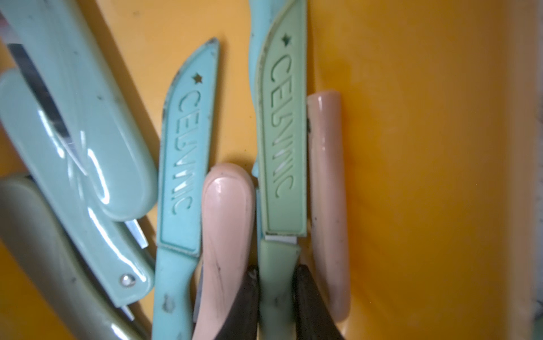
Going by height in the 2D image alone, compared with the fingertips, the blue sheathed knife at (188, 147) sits higher.
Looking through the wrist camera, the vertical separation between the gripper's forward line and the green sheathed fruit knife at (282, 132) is 0.07 m up.
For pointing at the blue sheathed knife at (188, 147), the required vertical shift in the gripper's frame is up.
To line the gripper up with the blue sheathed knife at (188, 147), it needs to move 0.04 m left.
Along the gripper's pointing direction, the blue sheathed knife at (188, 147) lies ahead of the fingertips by 0.01 m.
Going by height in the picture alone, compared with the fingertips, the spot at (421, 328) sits lower.
